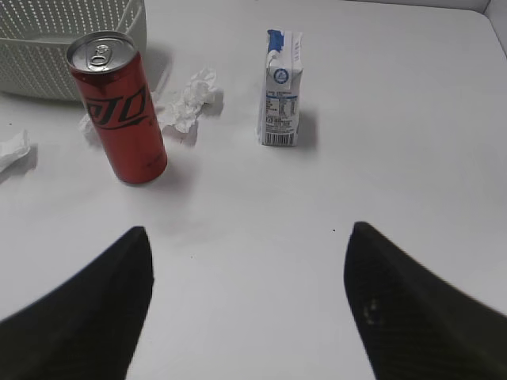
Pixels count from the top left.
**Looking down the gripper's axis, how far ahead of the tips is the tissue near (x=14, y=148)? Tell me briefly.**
Close to 28.6 cm.

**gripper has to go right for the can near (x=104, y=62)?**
No

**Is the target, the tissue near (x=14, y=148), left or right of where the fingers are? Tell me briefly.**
Confirmed: left.

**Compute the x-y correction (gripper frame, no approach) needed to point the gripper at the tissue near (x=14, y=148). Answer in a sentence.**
Shift 23.8 cm to the left and 6.8 cm down.

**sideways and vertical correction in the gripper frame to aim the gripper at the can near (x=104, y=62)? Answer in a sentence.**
The sideways and vertical offset from the gripper's axis to the can near (x=104, y=62) is 10.7 cm to the left and 2.9 cm up.

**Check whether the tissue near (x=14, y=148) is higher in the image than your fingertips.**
Yes.

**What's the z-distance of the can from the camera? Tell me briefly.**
Roughly 29.5 cm from the viewpoint.

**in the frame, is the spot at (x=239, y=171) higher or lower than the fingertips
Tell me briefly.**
The spot at (x=239, y=171) is higher in the frame.

